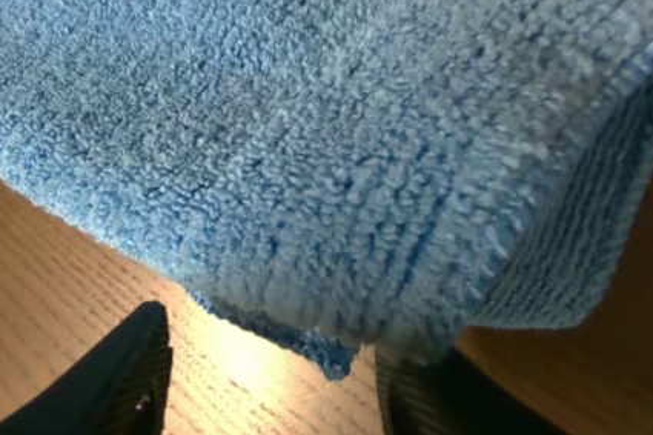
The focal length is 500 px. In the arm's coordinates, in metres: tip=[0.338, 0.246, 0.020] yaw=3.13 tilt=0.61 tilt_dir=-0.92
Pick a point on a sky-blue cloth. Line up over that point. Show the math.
Sky-blue cloth: at (119, 62)
Going straight down, the gripper lands at: (317, 301)
Gap right in the image ≈ -0.033 m
Gap up in the image ≈ 0.056 m
Image right, in the arm's axes = (cos(yaw), sin(yaw)) = (cos(3.13), sin(3.13)) = (-1.000, 0.012)
Image up, in the arm's axes = (-sin(yaw), cos(yaw)) = (-0.012, -1.000)
Move = gap right × image right + gap up × image up = -0.033 × (-1.000, 0.012) + 0.056 × (-0.012, -1.000) = (0.032, -0.056) m
Goal = tip + move = (0.338, 0.246) + (0.032, -0.056) = (0.370, 0.190) m
Distance to move = √(0.032² + (-0.056)²) = 0.064 m
Lined up before moving (within 0.02 m)? 0.064 ≥ 0.02, so no
